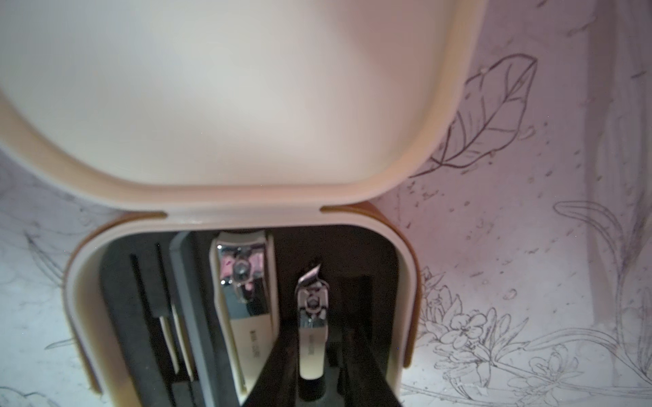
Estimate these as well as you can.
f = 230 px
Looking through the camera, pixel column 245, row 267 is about 2.7 inches away.
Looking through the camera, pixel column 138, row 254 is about 2.7 inches away.
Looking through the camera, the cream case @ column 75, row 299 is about 2.6 inches away.
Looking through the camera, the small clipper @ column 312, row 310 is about 3.2 inches away.
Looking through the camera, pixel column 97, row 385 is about 2.9 inches away.
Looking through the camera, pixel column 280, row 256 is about 2.9 inches away.
